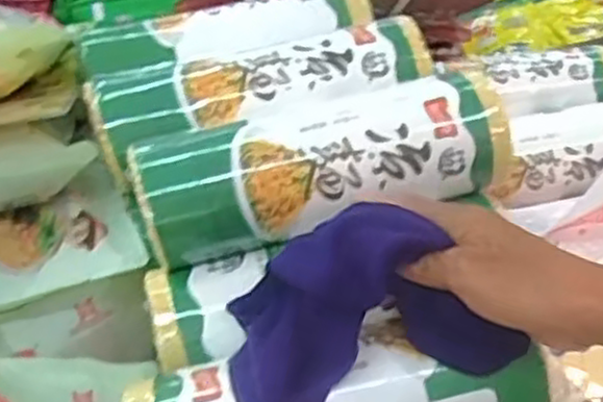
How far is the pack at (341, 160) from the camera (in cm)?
49.3
